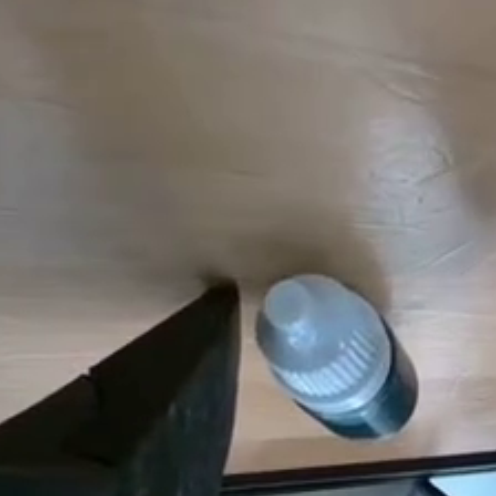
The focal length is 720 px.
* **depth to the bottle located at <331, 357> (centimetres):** 9
